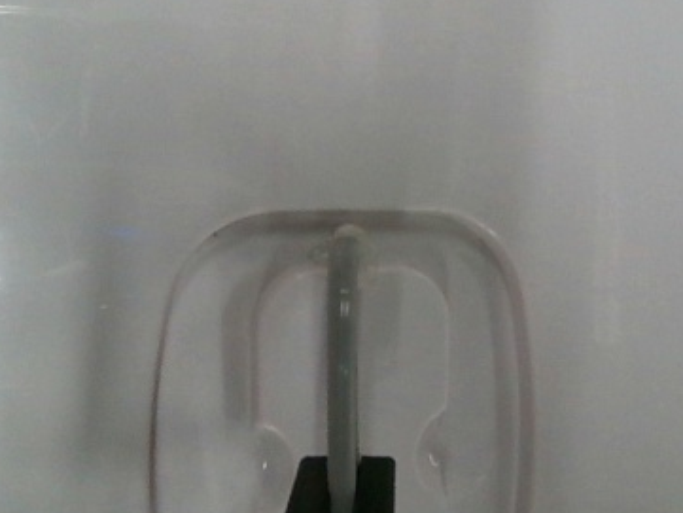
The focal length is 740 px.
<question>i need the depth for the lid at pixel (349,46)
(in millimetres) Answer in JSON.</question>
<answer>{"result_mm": 197}</answer>
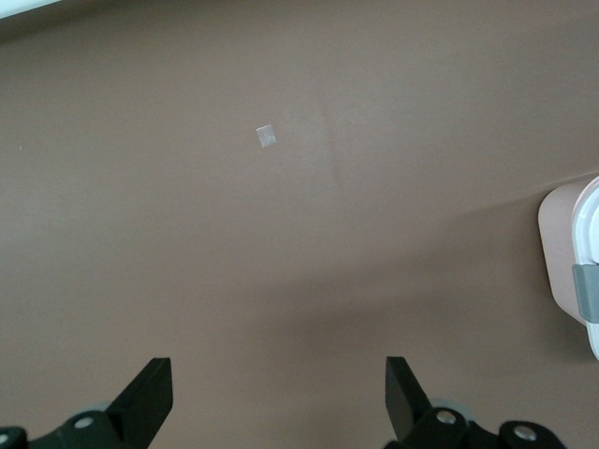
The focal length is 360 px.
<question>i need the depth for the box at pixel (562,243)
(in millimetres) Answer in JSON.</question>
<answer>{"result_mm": 425}</answer>
